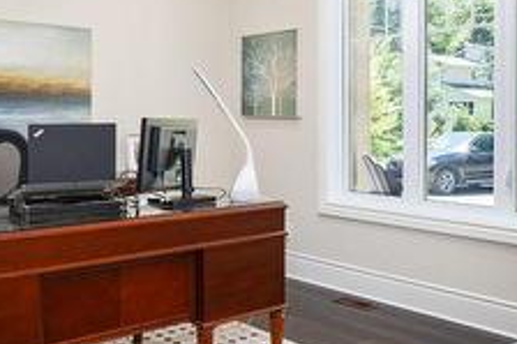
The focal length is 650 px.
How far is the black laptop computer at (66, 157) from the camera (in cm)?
252.9
